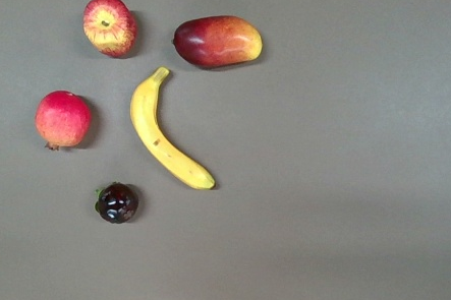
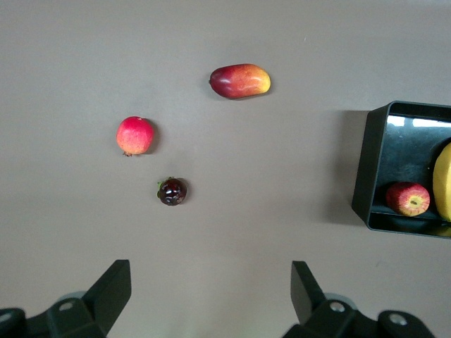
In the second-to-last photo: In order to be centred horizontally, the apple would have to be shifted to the right.
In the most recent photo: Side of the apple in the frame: right.
